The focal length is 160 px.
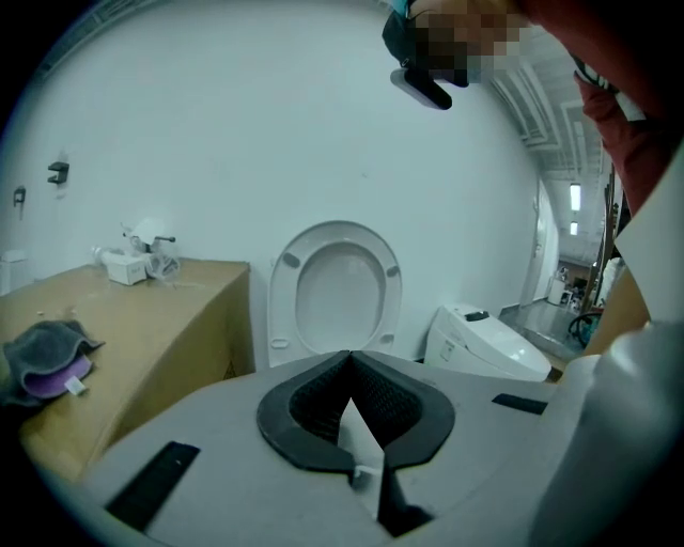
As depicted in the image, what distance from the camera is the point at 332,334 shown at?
0.400 metres

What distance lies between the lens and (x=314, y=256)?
36.1 centimetres

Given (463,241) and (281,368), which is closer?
(281,368)

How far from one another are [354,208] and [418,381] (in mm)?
597

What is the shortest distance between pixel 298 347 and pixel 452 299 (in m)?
0.926

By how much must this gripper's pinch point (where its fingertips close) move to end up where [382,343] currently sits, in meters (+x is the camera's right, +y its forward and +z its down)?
(0.101, 0.328, 0.155)

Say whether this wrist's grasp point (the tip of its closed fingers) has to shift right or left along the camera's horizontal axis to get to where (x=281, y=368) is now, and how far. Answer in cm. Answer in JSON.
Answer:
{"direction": "left", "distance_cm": 4.3}

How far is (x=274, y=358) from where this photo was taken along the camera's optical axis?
34.1 centimetres

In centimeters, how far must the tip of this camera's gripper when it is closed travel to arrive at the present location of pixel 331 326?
30.4

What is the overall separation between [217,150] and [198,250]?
349mm

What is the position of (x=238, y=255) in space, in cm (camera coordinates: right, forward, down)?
(-35.9, 49.4, -5.4)

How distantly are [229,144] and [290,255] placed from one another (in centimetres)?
48.1

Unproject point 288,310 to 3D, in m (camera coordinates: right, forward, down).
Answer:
(-0.125, 0.343, 0.086)

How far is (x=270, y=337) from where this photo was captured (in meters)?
0.335

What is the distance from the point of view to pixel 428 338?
2.746 ft

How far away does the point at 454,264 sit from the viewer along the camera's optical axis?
2.688 feet

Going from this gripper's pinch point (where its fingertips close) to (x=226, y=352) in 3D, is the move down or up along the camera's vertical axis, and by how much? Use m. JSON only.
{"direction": "down", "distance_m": 0.131}

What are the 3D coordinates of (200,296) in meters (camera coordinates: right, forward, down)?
(-0.264, 0.238, 0.046)

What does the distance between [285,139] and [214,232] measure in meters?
0.401

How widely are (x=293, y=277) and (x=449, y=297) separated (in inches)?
35.88

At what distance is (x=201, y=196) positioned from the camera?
0.403 metres

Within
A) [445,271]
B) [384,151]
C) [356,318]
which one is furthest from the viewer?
[445,271]

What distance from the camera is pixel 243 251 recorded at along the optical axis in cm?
49.5

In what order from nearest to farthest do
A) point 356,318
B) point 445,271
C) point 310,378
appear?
point 310,378
point 356,318
point 445,271

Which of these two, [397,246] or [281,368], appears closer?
[281,368]

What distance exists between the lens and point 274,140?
43.8 cm

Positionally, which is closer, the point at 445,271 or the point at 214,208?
the point at 214,208
